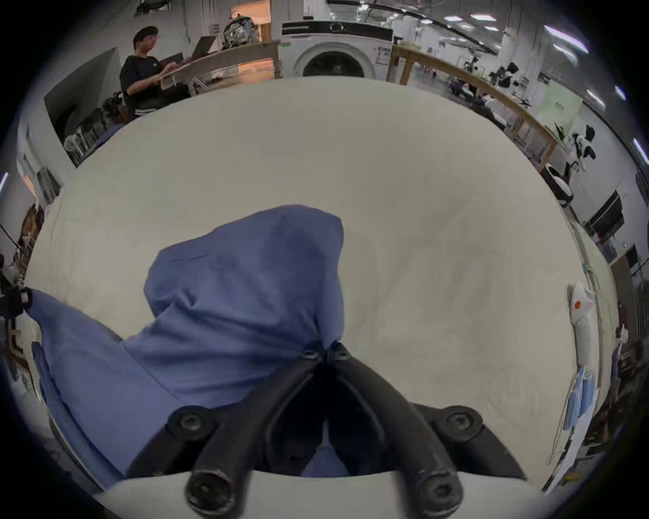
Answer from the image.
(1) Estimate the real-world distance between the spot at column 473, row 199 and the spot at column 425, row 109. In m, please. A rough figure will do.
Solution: Just about 0.29 meters.
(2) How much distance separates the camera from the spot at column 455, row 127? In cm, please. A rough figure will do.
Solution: Close to 32 centimeters.
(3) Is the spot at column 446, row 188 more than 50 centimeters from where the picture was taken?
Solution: No
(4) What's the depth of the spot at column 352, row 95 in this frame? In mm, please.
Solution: I'd say 340 millimeters.
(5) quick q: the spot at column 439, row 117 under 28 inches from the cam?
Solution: Yes
